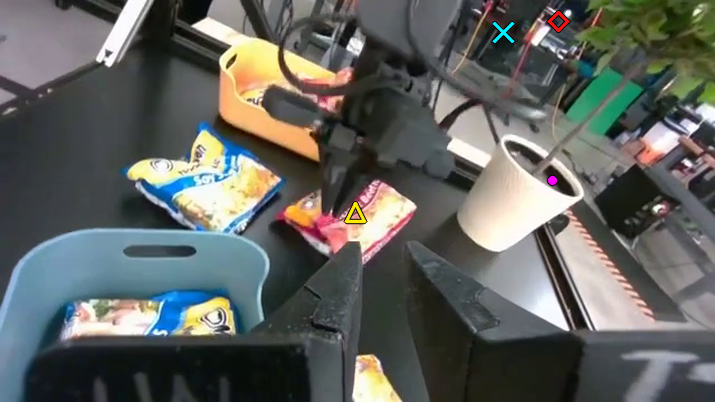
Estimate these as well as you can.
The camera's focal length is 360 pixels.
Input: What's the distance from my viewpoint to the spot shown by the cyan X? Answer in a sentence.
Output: The camera sees the spot shown by the cyan X at a depth of 360.0cm.
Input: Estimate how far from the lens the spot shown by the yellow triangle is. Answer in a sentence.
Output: Judging by eye, the spot shown by the yellow triangle is 36.9cm from the camera.
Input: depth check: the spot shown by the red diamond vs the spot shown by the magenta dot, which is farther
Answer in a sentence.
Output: Of the spot shown by the red diamond and the spot shown by the magenta dot, the one with the larger depth is the spot shown by the red diamond.
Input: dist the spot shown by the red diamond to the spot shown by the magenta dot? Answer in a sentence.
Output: In the real scene, the spot shown by the red diamond and the spot shown by the magenta dot are separated by 374.0cm, point to point.
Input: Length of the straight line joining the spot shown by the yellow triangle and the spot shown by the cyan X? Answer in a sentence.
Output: A string stretched from the spot shown by the yellow triangle to the spot shown by the cyan X would measure 392.2cm.
